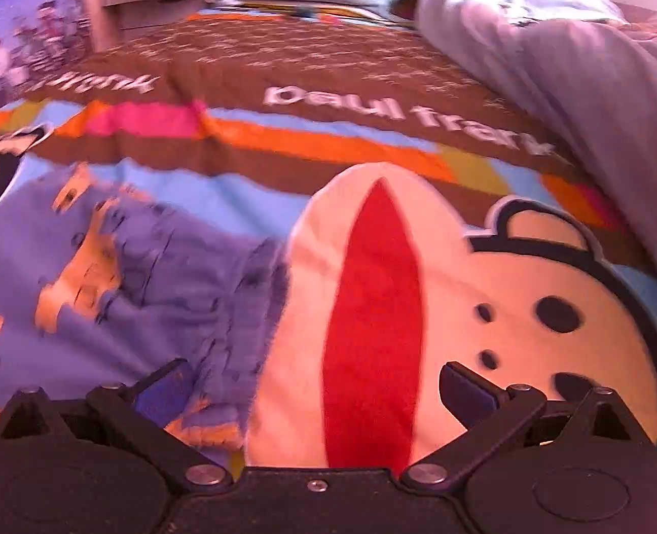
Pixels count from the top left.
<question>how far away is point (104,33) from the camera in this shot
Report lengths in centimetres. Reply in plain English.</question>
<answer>Estimated at 111.0 centimeters.</answer>
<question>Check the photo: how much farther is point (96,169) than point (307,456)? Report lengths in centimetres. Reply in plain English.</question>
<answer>That's about 15.1 centimeters.</answer>
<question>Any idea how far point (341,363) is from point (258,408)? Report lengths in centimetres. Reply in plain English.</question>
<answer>~4.9 centimeters</answer>
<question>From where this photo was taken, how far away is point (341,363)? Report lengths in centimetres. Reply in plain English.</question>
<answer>It's roughly 18.8 centimeters from the lens.</answer>
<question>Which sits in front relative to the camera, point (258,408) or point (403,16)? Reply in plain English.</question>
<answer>Point (258,408).</answer>
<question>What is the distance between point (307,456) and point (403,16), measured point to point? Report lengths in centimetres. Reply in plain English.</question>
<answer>That's roughly 153.4 centimeters.</answer>
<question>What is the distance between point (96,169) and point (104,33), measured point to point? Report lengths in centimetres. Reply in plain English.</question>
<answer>I get 134.3 centimeters.</answer>
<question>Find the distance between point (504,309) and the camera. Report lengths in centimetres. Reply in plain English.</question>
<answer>23.2 centimeters.</answer>
